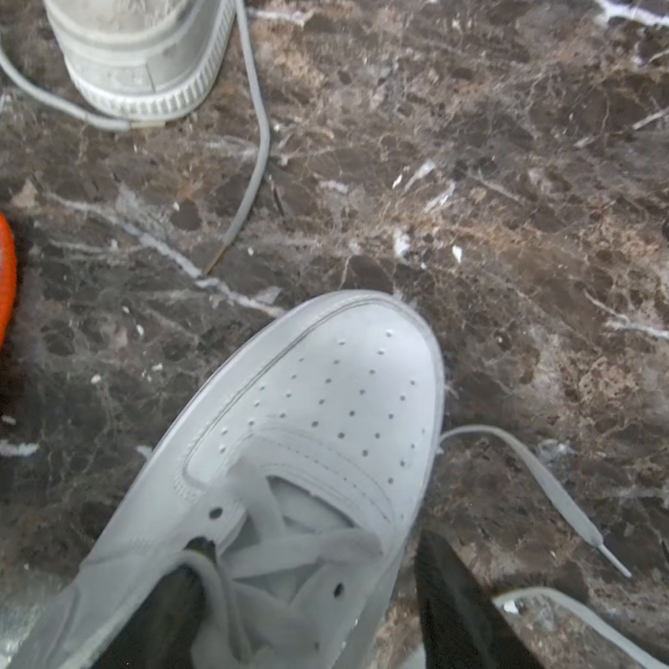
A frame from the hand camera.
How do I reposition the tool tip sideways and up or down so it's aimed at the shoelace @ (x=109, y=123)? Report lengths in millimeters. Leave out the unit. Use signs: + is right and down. -110, -88
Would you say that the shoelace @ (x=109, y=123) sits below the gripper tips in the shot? no
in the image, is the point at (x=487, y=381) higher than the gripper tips yes
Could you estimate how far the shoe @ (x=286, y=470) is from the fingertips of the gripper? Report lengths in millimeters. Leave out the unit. 31
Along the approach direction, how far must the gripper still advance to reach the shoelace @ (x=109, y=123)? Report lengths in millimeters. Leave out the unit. 170
